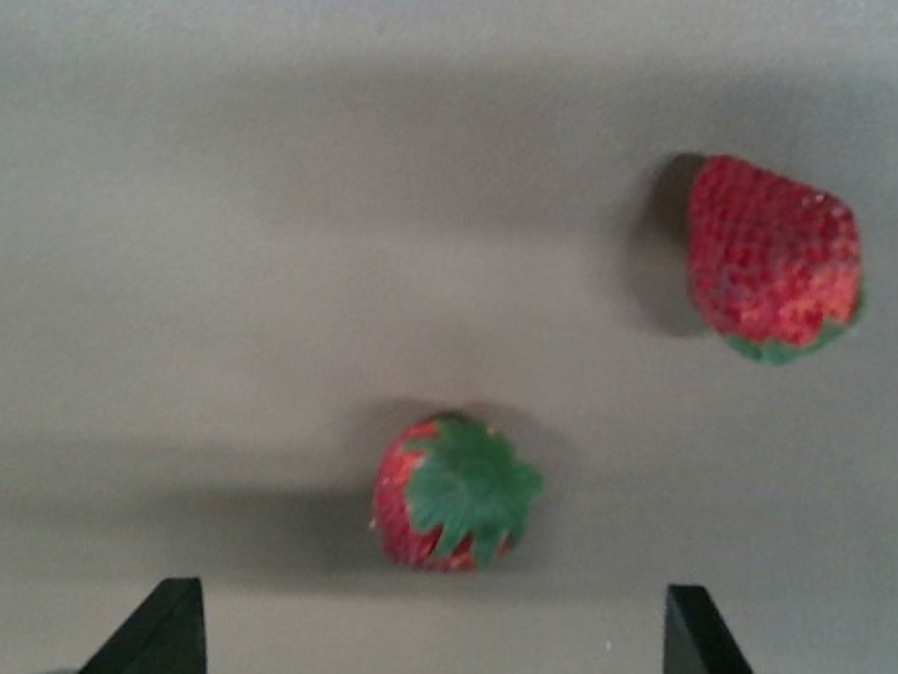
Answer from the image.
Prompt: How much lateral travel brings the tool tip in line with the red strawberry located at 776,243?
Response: 60 mm to the right

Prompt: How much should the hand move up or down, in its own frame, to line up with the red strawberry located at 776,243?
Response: 74 mm up

